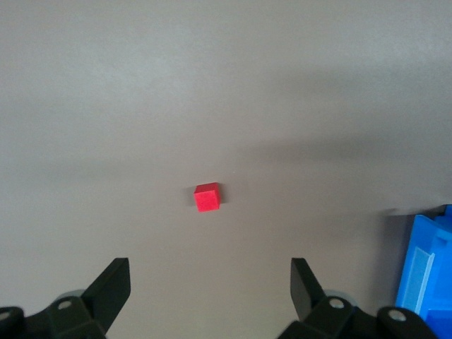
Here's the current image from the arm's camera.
The red cube is positioned to the gripper's left.
To be level with the red cube, the gripper must still advance 276 millimetres.
